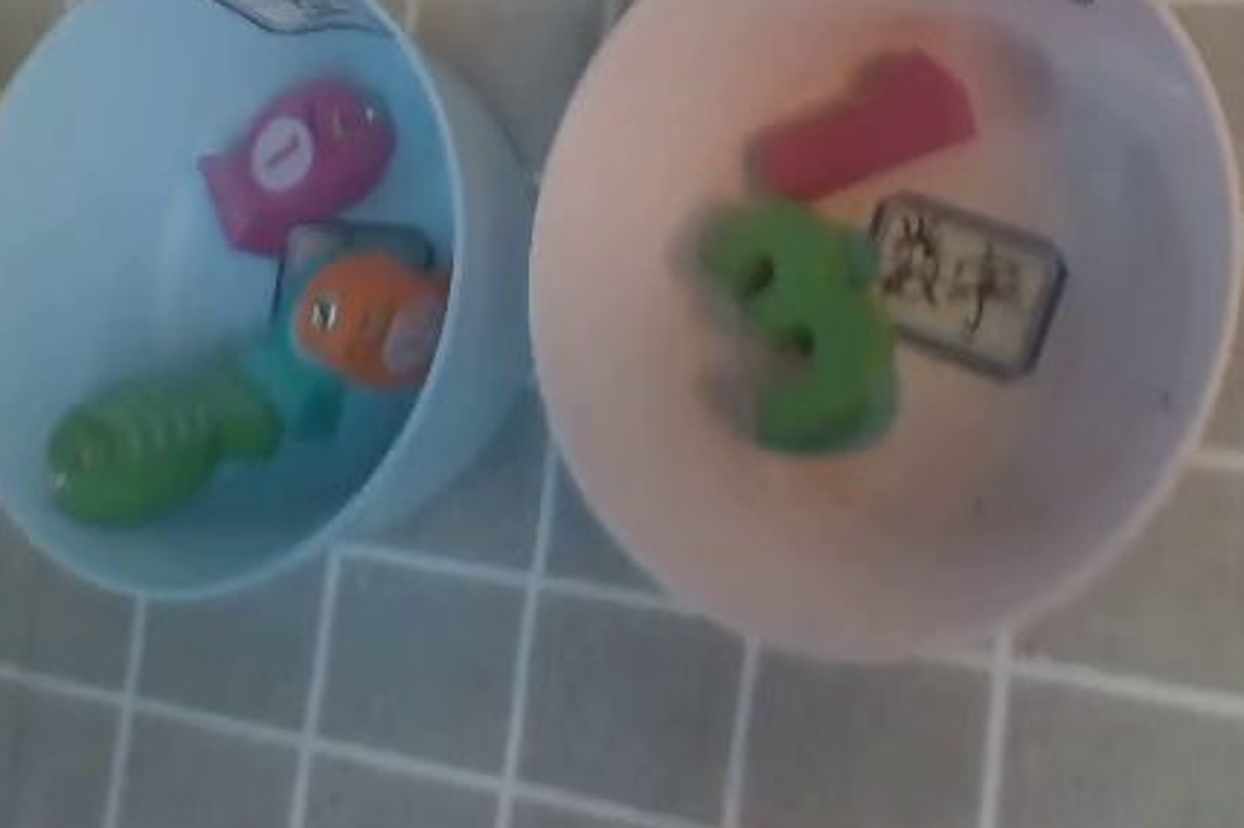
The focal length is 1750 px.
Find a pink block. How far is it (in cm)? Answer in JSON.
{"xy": [914, 111], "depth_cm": 31.5}
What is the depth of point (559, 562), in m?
0.347
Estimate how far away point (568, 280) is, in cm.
30.6
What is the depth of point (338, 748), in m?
0.362
